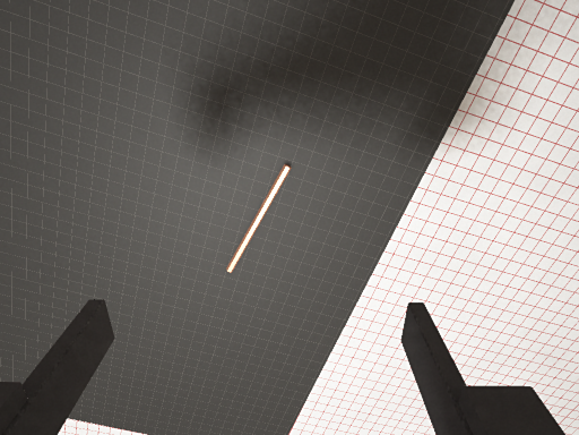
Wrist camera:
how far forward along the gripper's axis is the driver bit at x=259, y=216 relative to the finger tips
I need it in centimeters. 10.1 cm
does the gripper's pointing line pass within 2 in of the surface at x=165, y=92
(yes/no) no
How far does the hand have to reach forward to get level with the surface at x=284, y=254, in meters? 0.106 m
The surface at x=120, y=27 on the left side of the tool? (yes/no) yes
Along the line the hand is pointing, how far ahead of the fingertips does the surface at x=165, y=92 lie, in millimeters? 105 mm
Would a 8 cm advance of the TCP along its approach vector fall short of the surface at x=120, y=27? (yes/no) yes
